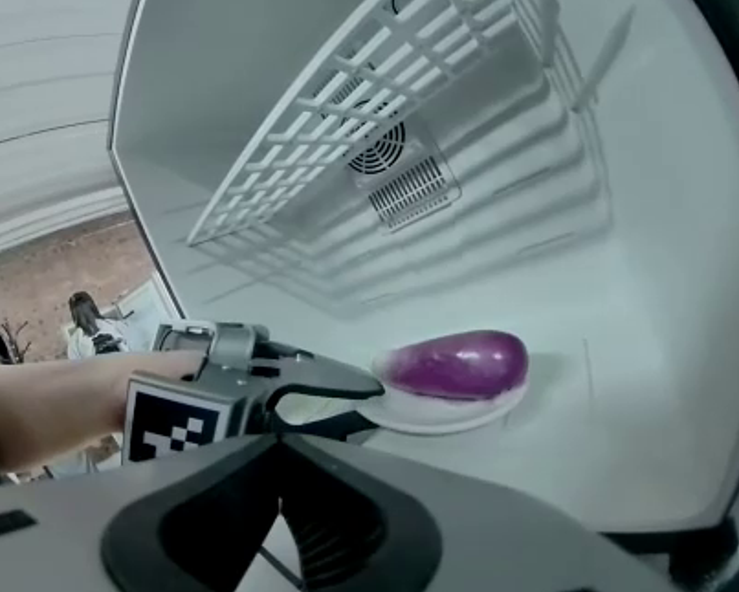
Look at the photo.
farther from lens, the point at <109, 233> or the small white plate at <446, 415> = point at <109, 233>
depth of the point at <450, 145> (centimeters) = 27.0
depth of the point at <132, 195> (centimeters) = 24.1
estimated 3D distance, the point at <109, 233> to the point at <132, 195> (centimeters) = 289.3
